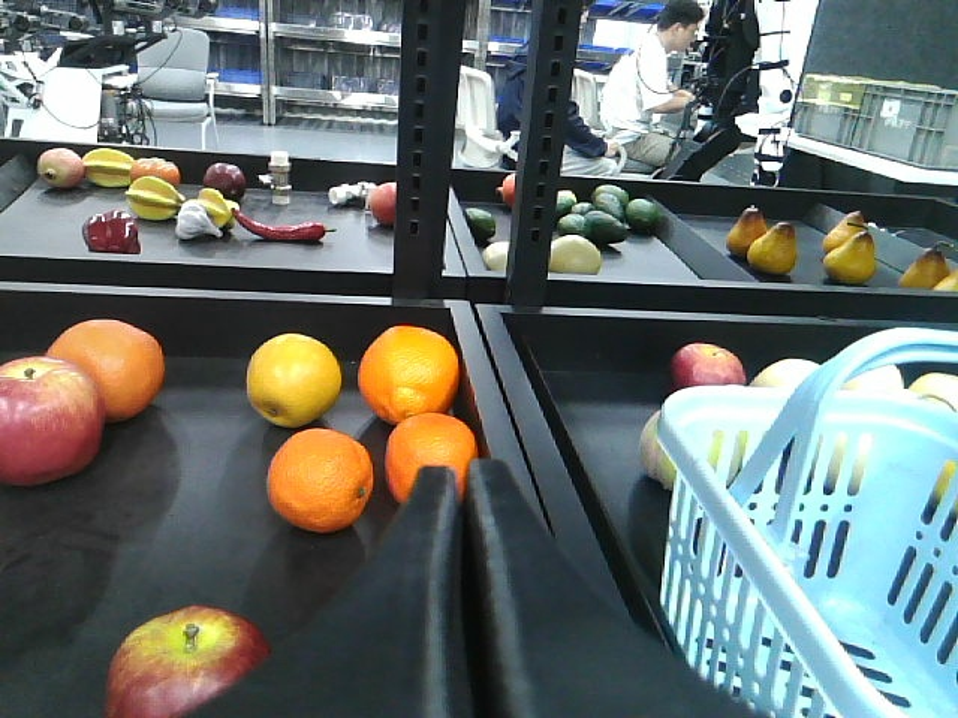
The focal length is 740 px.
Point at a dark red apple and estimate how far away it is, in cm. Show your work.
Position in the image: (51, 404)
Endpoints: (52, 358), (52, 480)
Size in pixels = 480 − 358 = 122 px
Real size ≈ 9.2 cm
Depth = focal length × real size / size in pixels = 740 × 9.2 / 122 = 55.8 cm
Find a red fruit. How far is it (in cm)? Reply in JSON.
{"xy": [380, 202], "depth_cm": 131.6}
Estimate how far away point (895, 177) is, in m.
2.133
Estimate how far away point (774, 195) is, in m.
1.645
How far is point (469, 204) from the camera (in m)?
1.546
